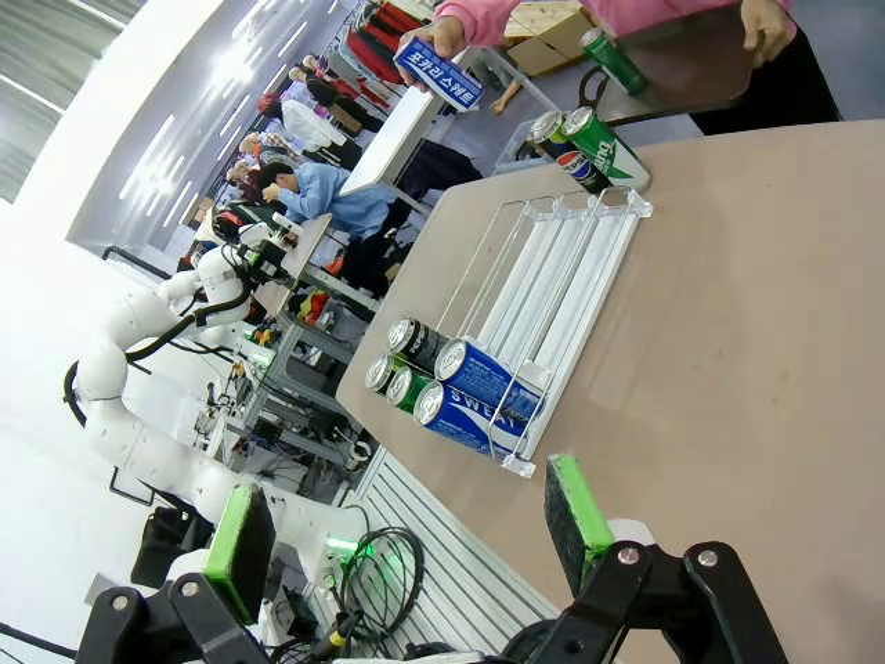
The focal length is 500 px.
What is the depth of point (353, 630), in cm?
89.3
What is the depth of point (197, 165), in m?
5.292
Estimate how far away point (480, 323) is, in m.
0.811
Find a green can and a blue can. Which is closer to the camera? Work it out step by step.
Green can: at (407, 383), depth ≈ 60.4 cm
Blue can: at (465, 367), depth ≈ 53.1 cm
Comparison: 53.1 < 60.4
Closer to the camera: blue can
